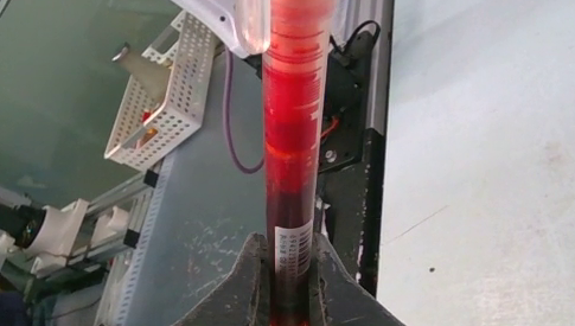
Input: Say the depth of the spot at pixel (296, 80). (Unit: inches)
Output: about 3.2in
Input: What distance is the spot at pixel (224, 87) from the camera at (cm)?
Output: about 90.4cm
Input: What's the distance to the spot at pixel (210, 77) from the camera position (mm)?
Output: about 995mm
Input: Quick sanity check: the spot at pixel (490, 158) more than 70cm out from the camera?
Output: nope
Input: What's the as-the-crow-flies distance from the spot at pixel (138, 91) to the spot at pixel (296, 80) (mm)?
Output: about 1087mm
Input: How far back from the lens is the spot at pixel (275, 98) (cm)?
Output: about 8.4cm
